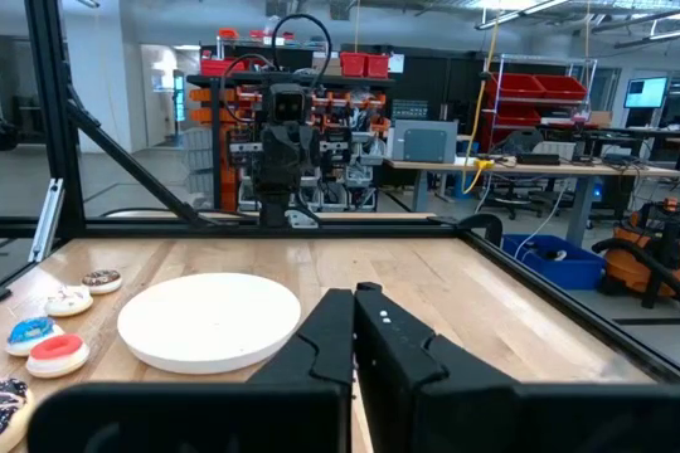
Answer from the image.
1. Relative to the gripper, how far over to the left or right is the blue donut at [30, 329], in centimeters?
left 29.5 cm
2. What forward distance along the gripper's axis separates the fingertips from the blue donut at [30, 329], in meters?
0.249 m
